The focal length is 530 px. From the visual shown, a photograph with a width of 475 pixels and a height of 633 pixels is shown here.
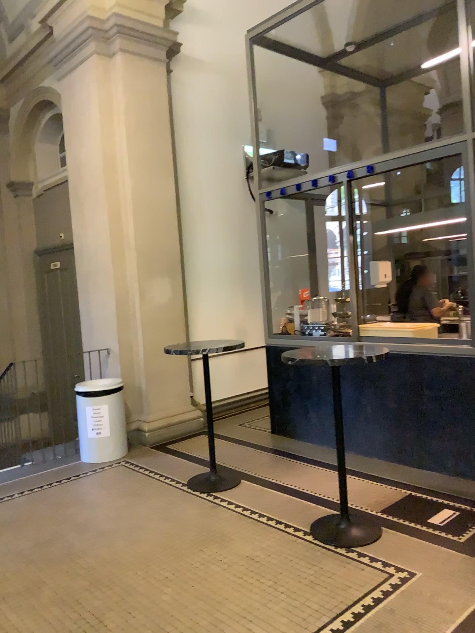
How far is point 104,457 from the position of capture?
187 inches

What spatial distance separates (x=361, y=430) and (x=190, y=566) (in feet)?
7.19

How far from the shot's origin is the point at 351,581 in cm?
269

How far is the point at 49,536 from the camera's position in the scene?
3.41m

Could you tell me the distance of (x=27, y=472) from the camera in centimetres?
460

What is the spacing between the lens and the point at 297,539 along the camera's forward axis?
124 inches

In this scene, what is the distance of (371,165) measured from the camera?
4348mm

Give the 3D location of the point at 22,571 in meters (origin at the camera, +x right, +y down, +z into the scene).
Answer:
(-1.22, 1.49, 3.01)

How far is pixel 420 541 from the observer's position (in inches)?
120

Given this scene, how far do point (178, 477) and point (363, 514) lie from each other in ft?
5.19

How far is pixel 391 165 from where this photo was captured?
419 centimetres

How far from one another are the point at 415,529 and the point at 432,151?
2.67 m

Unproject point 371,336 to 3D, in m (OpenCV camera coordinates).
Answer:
(1.15, 0.23, 4.52)

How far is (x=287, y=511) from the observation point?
3543 millimetres

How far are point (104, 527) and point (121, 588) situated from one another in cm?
79

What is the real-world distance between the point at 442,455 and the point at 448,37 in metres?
3.34

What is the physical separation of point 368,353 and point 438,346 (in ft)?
2.03

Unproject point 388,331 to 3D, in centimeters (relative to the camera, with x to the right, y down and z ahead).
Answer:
(129, 19, 449)
